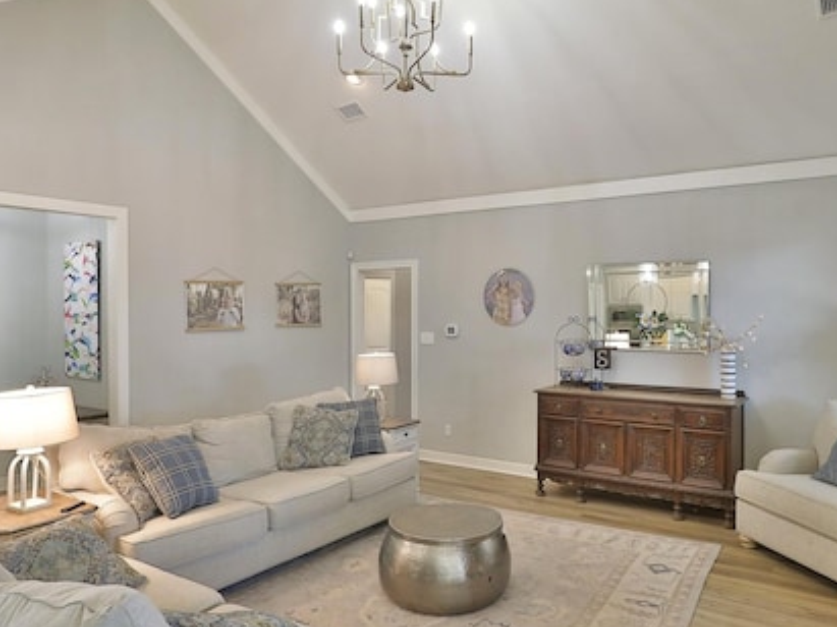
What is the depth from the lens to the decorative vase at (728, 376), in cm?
483.8
